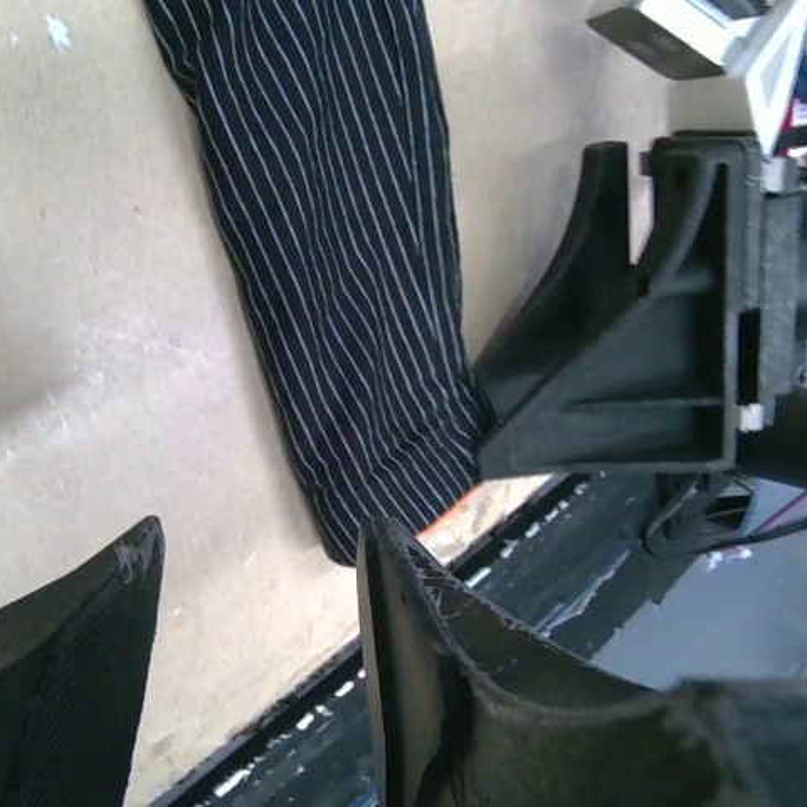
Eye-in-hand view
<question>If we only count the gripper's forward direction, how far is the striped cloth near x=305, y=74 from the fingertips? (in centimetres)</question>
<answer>Still 12.8 centimetres.</answer>
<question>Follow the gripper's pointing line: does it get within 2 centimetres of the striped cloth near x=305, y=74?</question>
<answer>No.</answer>
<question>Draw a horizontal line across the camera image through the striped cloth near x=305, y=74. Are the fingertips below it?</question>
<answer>Yes.</answer>
